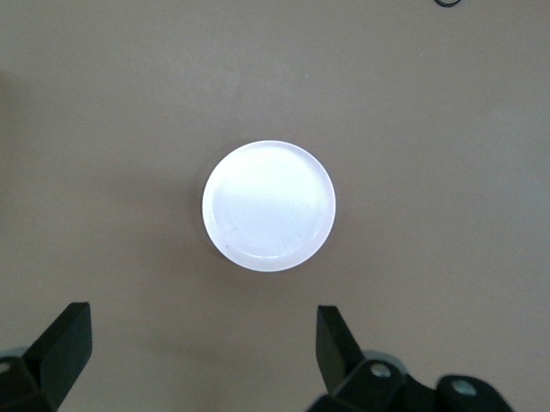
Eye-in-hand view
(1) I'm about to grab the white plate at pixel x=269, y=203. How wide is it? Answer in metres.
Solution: ~0.186 metres.
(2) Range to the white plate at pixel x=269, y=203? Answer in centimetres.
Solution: ~55.0 centimetres.
